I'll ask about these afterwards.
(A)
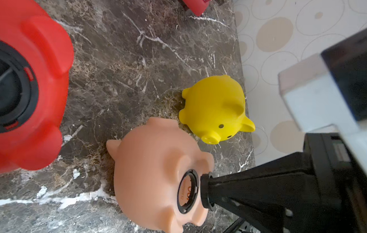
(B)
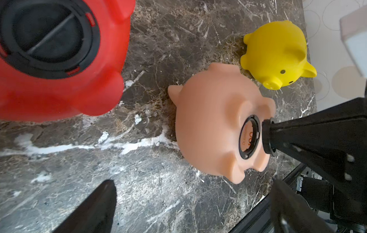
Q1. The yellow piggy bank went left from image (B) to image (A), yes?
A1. yes

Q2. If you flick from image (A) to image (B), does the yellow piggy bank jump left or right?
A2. right

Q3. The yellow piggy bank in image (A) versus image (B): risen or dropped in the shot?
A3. dropped

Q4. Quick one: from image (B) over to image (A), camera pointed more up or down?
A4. up

